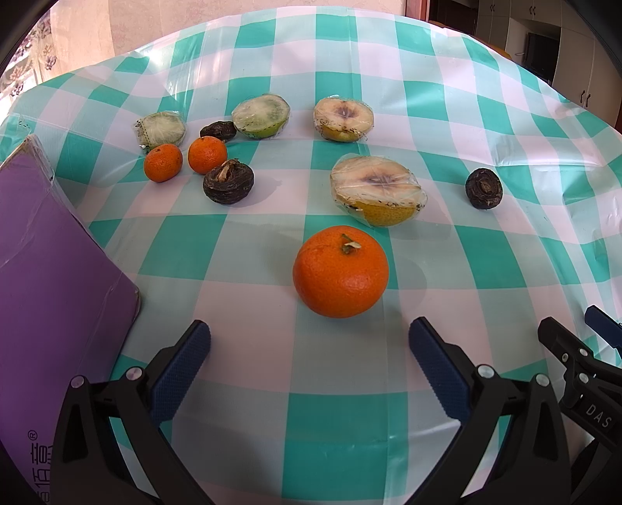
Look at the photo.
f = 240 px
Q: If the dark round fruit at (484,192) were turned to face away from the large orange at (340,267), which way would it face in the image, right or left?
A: Right.
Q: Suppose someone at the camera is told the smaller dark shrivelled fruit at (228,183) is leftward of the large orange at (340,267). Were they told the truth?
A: Yes.
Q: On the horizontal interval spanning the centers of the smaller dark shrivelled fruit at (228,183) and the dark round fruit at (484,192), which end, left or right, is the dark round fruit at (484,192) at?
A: Right.
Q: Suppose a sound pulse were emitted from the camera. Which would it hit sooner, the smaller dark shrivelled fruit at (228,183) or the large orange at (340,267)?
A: The large orange.
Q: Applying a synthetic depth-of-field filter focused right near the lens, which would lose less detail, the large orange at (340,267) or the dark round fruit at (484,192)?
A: The large orange.
